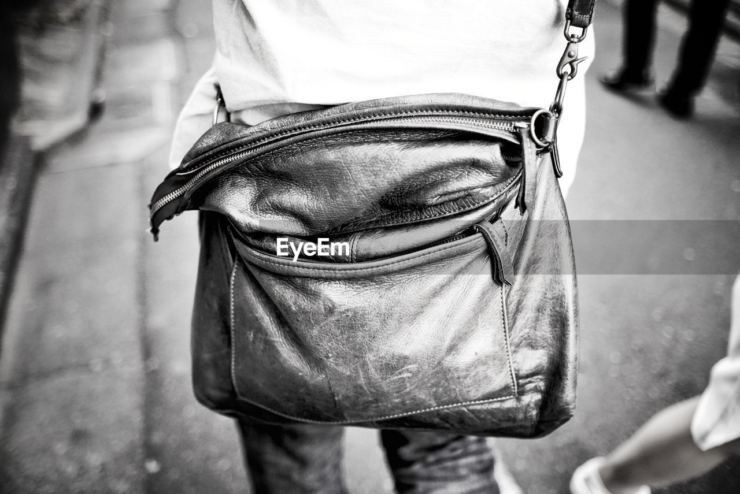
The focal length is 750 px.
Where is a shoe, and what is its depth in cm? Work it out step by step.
Position in the image: (625, 82)
Edges: (601, 81), (652, 82)
Size in the image = √((652 − 601)² + (82 − 81)²) = 51 px
Physical size ≈ 19.2 cm
Distance from the camera = focal length × physical size ÷ size in the image = 750 × 19.2 ÷ 51 = 282.4 cm
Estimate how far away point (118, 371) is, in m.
1.743
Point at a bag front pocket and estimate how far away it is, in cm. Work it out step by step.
Position in the image: (369, 335)
Edges: (232, 337), (507, 330)
Size in the image = √((507 − 232)² + (337 − 330)²) = 275 px
Physical size ≈ 29.1 cm
Distance from the camera = focal length × physical size ÷ size in the image = 750 × 29.1 ÷ 275 = 79.4 cm
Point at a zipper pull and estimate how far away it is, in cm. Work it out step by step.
Position in the image: (526, 165)
Edges: (522, 215), (527, 124)
Size in the image = √((527 − 522)² + (215 − 124)²) = 91 px
Physical size ≈ 8.7 cm
Distance from the camera = focal length × physical size ÷ size in the image = 750 × 8.7 ÷ 91 = 71.7 cm
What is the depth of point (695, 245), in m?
1.997
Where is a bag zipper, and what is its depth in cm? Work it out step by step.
Position in the image: (356, 123)
Edges: (152, 203), (525, 118)
Size in the image = √((525 − 152)² + (203 − 118)²) = 383 px
Physical size ≈ 36.9 cm
Distance from the camera = focal length × physical size ÷ size in the image = 750 × 36.9 ÷ 383 = 72.3 cm
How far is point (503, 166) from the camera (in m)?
0.728
